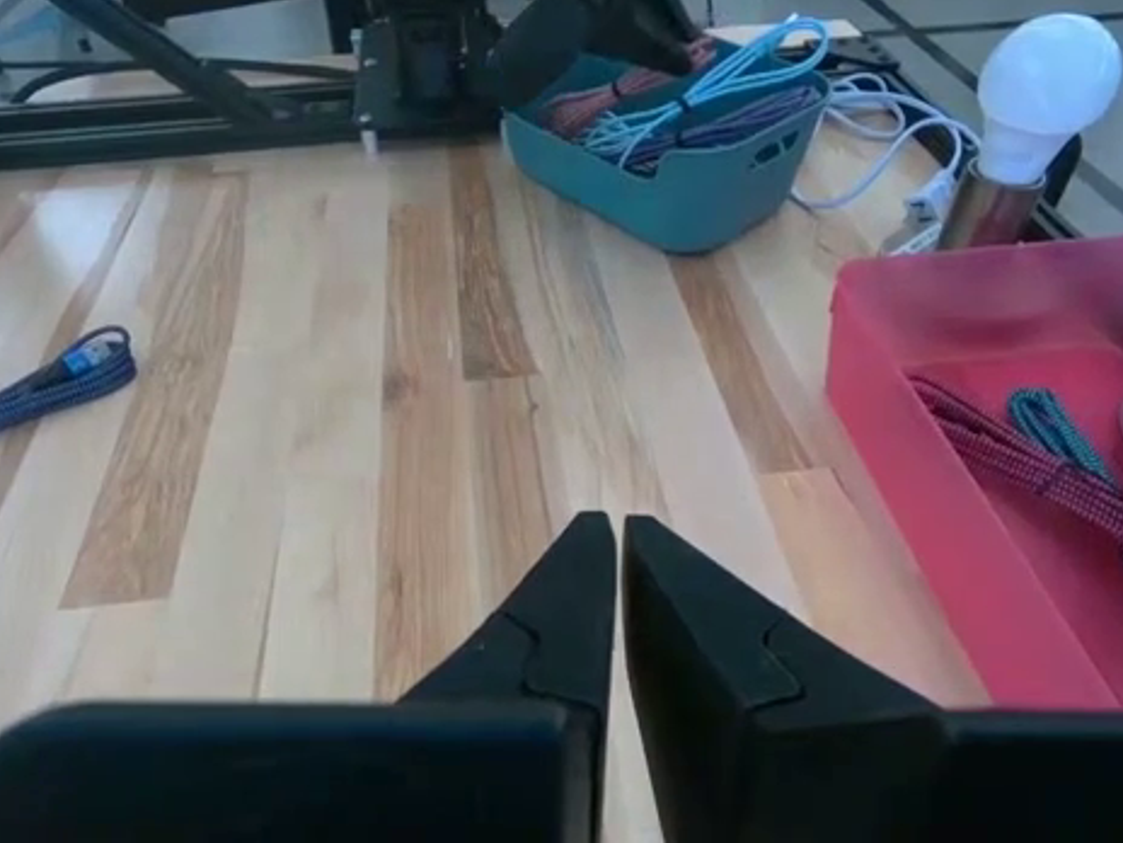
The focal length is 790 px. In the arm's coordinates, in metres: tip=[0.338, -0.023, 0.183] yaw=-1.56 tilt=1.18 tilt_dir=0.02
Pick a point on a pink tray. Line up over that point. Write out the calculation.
Pink tray: pixel (1078, 313)
Where the gripper would land: below the image
Gap right in the image ≈ 0.266 m
Gap up in the image ≈ 0.273 m
Image right, in the arm's axes = (cos(yaw), sin(yaw)) = (cos(-1.56), sin(-1.56)) = (0.011, -1.000)
Image up, in the arm's axes = (-sin(yaw), cos(yaw)) = (1.000, 0.011)
Move = gap right · image right + gap up · image up = 0.266 · (0.011, -1.000) + 0.273 · (1.000, 0.011) = (0.276, -0.263) m
Target = tip + move = (0.338, -0.023) + (0.276, -0.263) = (0.614, -0.286) m
Distance to move = √(0.276² + (-0.263)²) = 0.381 m
Already lined up (within 0.02 m)? 0.381 ≥ 0.02, so no
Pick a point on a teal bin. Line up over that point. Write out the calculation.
Teal bin: pixel (690, 204)
Where the gripper would land: below the image
Gap right in the image ≈ 0.071 m
Gap up in the image ≈ 0.358 m
Image right, in the arm's axes = (cos(yaw), sin(yaw)) = (cos(-1.56), sin(-1.56)) = (0.011, -1.000)
Image up, in the arm's axes = (-sin(yaw), cos(yaw)) = (1.000, 0.011)
Move = gap right · image right + gap up · image up = 0.071 · (0.011, -1.000) + 0.358 · (1.000, 0.011) = (0.359, -0.067) m
Target = tip + move = (0.338, -0.023) + (0.359, -0.067) = (0.697, -0.090) m
Distance to move = √(0.359² + (-0.067)²) = 0.365 m
Already lined up (within 0.02 m)? 0.365 ≥ 0.02, so no
